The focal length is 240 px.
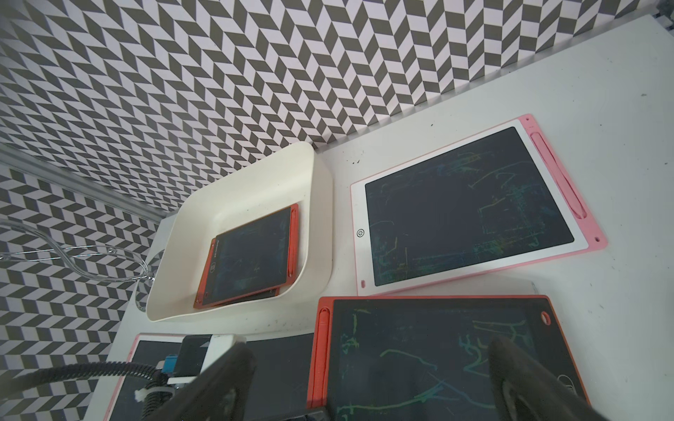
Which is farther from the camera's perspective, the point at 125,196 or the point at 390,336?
the point at 125,196

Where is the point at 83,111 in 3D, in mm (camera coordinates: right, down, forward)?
(-520, -193, 467)

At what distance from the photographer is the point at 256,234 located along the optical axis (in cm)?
47.2

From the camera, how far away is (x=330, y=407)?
201 millimetres

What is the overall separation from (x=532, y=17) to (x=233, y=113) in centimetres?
51.5

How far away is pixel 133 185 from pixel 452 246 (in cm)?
83.1

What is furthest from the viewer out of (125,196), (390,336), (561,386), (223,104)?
(125,196)

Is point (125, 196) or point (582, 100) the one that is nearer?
point (582, 100)

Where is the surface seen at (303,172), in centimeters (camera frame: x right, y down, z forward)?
(-8.5, -8.2, 48.0)

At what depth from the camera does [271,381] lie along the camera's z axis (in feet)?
1.111

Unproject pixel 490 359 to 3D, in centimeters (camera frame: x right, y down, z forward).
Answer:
(5.5, 5.1, 9.0)

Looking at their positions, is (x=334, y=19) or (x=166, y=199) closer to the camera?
(x=334, y=19)

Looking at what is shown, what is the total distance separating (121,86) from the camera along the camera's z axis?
425mm

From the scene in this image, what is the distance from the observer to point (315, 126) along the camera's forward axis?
1.629ft

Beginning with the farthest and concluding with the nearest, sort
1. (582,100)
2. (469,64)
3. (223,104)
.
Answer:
(223,104), (469,64), (582,100)

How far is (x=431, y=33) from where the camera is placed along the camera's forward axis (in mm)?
358

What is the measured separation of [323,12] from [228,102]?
0.235 meters

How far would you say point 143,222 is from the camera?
76.7 cm

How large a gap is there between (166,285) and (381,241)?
0.441 meters

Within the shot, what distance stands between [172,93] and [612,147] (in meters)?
0.670

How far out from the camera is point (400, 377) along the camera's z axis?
207mm

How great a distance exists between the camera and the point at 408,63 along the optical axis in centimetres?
39.5

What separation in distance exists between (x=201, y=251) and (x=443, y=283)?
51.5 cm
